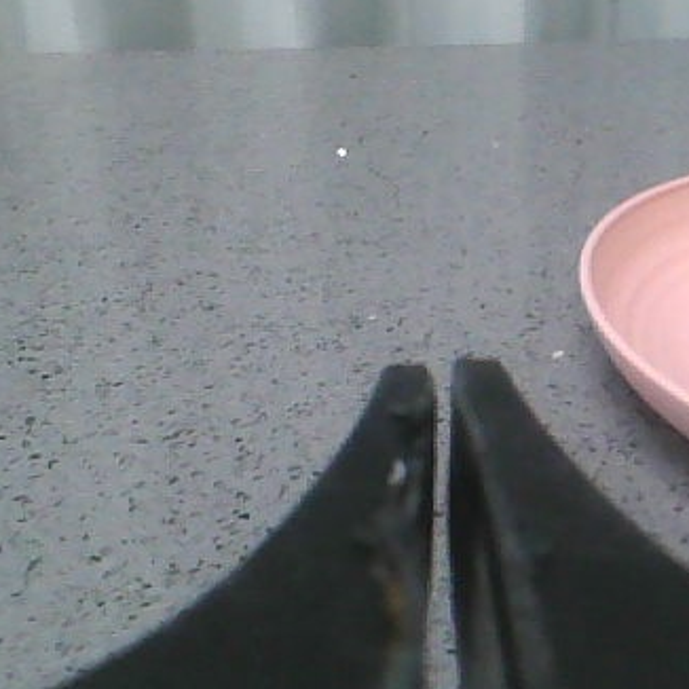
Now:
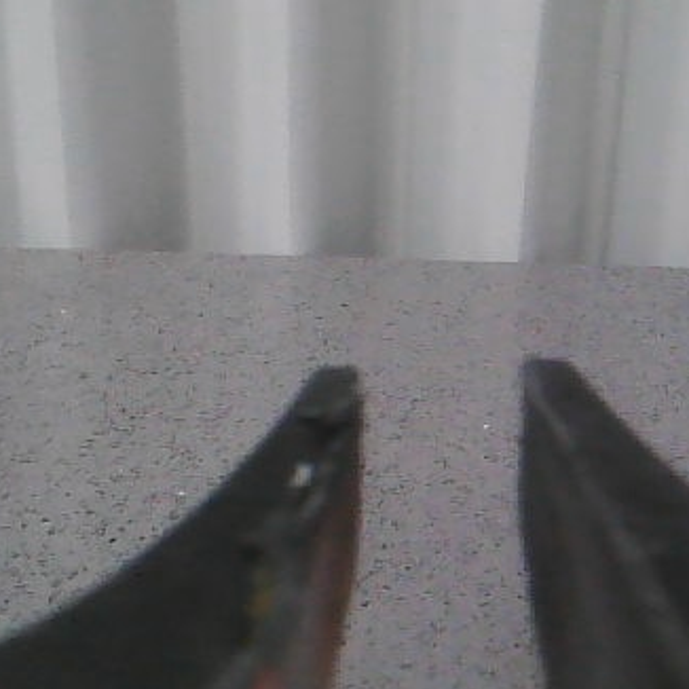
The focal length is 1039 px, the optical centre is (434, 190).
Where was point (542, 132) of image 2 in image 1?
out of view
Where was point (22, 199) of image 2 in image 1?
[26, 3]
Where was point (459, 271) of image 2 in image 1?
[466, 50]
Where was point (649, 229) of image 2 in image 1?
[655, 3]
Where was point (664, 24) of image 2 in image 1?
out of view
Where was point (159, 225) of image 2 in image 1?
[164, 26]
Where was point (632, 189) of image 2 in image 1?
out of view
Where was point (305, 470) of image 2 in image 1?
on the gripper
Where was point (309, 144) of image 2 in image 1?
out of view
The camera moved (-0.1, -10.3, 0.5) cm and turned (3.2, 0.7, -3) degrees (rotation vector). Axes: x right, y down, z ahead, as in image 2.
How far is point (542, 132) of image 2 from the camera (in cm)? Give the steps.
Match in image 1: out of view, so can't triangulate
Estimated depth ≈ 65.6 cm
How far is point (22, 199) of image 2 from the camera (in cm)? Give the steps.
Match in image 1: (26, 3)
Lens distortion: small
Without the rotation = (26, 3) rotated by (-3.2, -0.7, 3) degrees = (24, 40)
Shift in y = 40 - 199 = -159 px
Pixels from centre = 40 - 190 = -150 px
Depth = (focal length · move down - pixels from centre · move ahead) / shift = (1039 · (-10.3) - (-150) · 0.5) / (-159) = (-10701.7 - (-75)) / (-159) = -10626.7 / (-159) = 66.8 cm
